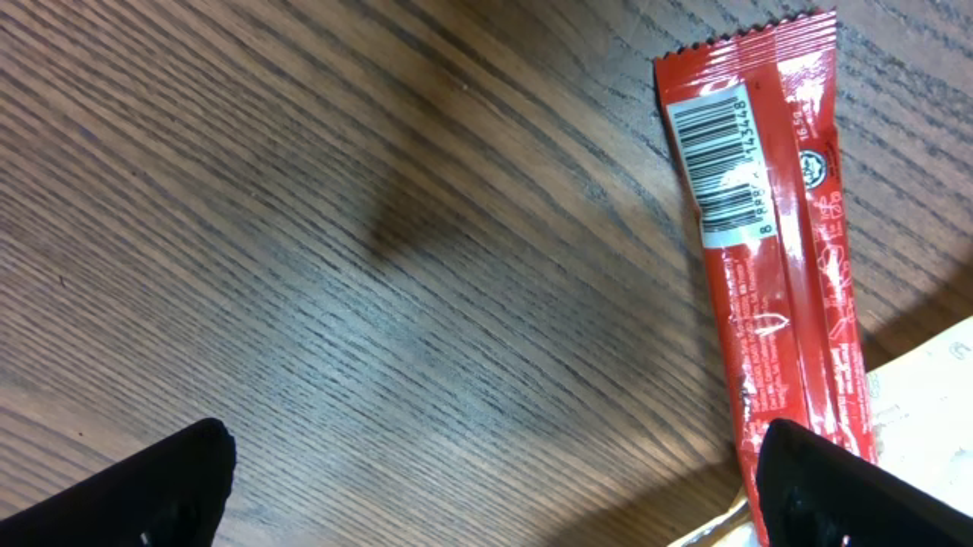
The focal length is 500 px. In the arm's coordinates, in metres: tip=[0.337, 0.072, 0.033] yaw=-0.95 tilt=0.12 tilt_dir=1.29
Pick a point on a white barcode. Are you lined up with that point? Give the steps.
White barcode: pixel (715, 126)
Spot straight below the gripper: (496, 347)
Offset right in the picture ≈ 0.045 m
Offset up in the picture ≈ 0.058 m
Picture right, in the arm's axes = (cos(yaw), sin(yaw)) = (cos(-0.95), sin(-0.95)) = (0.582, -0.813)
Picture up, in the arm's axes = (-sin(yaw), cos(yaw)) = (0.813, 0.582)
Move = offset right · picture right + offset up · picture up = 0.045 · (0.582, -0.813) + 0.058 · (0.813, 0.582) = (0.073, -0.003) m
Goal = tip + move = (0.337, 0.072) + (0.073, -0.003) = (0.410, 0.069) m
Distance to move = √(0.073² + (-0.003)²) = 0.073 m
Lined up (within 0.02 m)? 0.073 ≥ 0.02, so no
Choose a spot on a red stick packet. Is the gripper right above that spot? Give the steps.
Red stick packet: pixel (748, 88)
Spot straight below the gripper: (496, 347)
Offset right in the picture ≈ 0.051 m
Offset up in the picture ≈ 0.066 m
Picture right, in the arm's axes = (cos(yaw), sin(yaw)) = (cos(-0.95), sin(-0.95)) = (0.582, -0.813)
Picture up, in the arm's axes = (-sin(yaw), cos(yaw)) = (0.813, 0.582)
Move = offset right · picture right + offset up · picture up = 0.051 · (0.582, -0.813) + 0.066 · (0.813, 0.582) = (0.083, -0.003) m
Goal = tip + move = (0.337, 0.072) + (0.083, -0.003) = (0.420, 0.069) m
Distance to move = √(0.083² + (-0.003)²) = 0.083 m
Lined up (within 0.02 m)? 0.083 ≥ 0.02, so no
